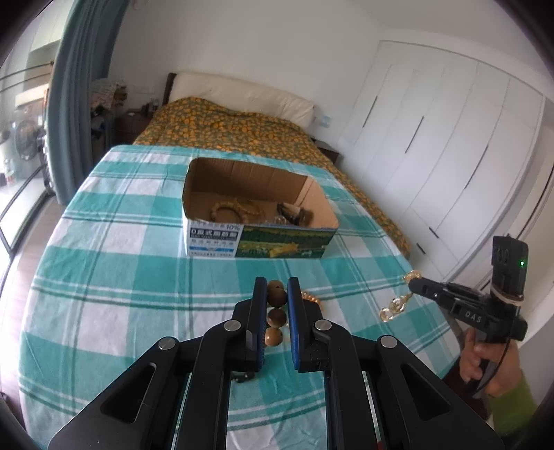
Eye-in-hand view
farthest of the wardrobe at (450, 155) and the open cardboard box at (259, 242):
the wardrobe
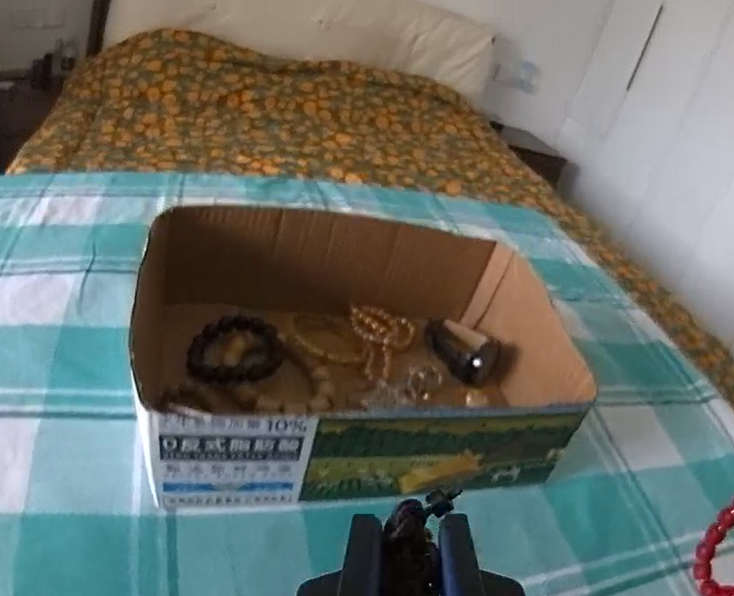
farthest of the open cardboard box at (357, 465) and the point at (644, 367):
the point at (644, 367)
